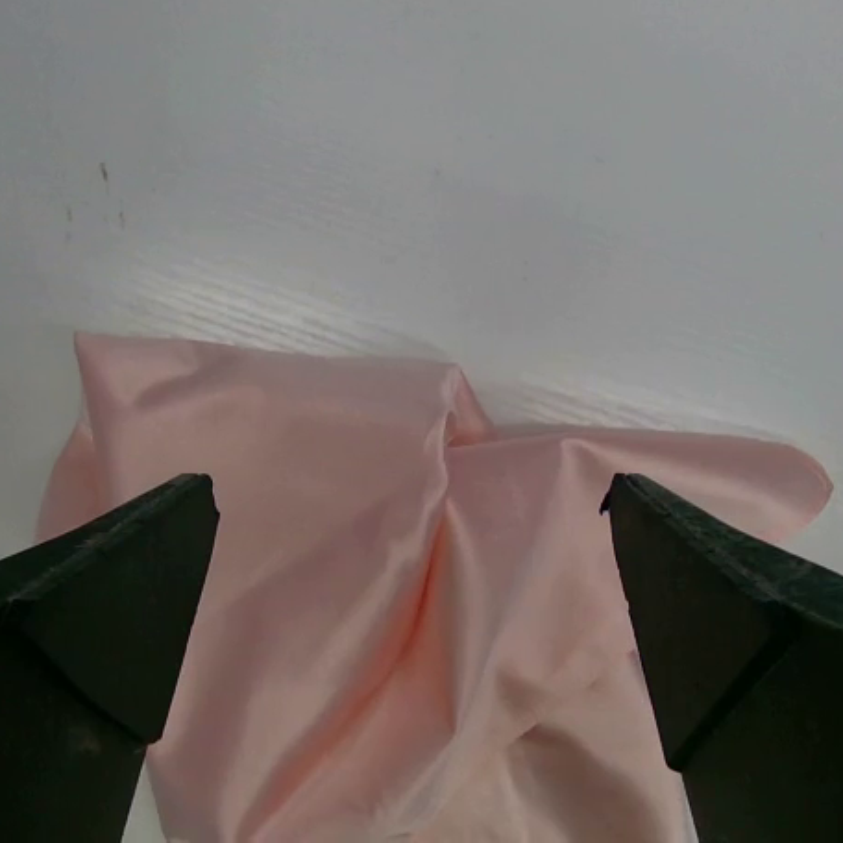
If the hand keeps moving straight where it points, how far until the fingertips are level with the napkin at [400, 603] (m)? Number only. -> 0.031
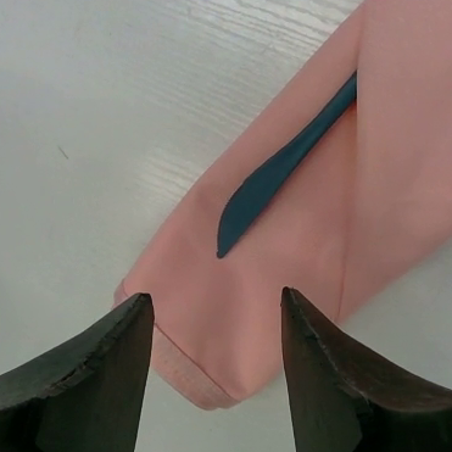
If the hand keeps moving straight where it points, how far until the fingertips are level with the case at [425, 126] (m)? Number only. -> 0.054
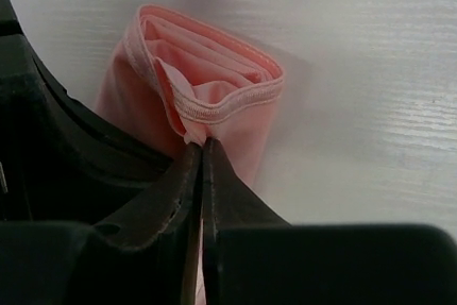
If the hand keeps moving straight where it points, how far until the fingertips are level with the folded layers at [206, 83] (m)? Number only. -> 0.024
